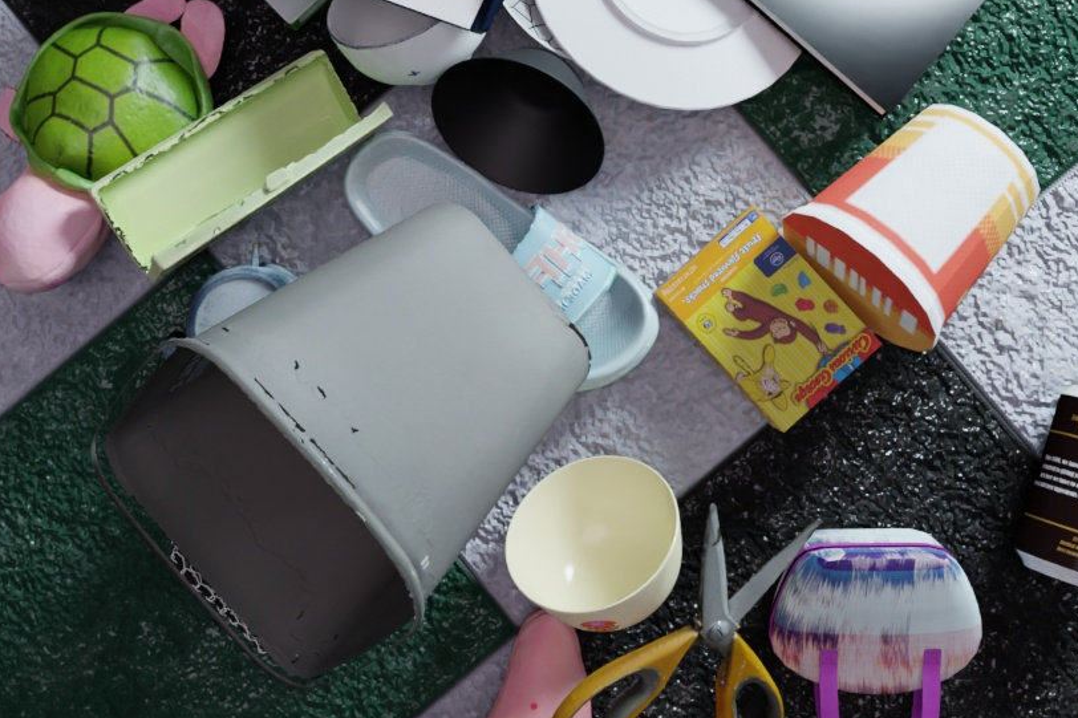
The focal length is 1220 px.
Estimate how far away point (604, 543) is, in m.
0.77
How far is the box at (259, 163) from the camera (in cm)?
80.9
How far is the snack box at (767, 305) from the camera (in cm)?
83.5
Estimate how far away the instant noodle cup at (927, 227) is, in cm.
80.1
